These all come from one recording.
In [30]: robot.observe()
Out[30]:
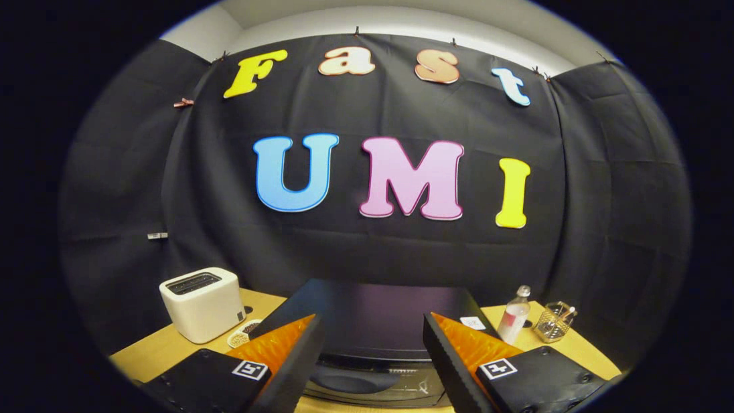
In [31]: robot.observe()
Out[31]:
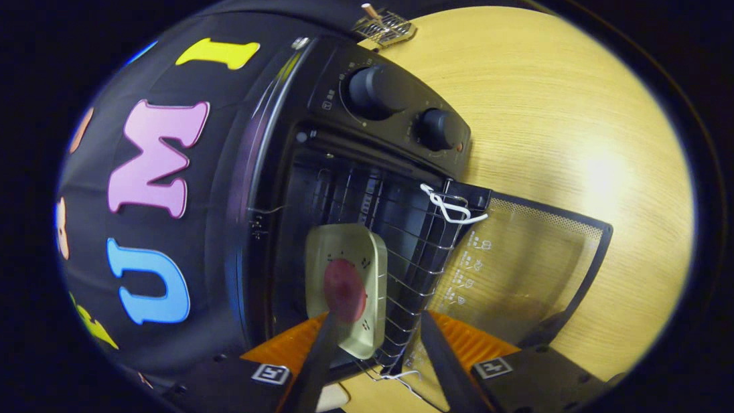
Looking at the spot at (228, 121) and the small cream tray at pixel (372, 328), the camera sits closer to the small cream tray at pixel (372, 328).
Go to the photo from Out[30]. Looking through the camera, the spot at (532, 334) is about 35.3 cm away.
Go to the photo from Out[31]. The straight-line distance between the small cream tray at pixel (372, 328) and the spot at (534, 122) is 27.5 cm.
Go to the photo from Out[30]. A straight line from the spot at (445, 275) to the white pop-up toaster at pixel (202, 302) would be 69.6 cm long.
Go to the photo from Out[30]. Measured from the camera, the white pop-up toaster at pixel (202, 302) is 30.8 cm away.
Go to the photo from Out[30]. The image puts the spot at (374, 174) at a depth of 65.6 cm.
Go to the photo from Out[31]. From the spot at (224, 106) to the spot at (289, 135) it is 56.1 cm.
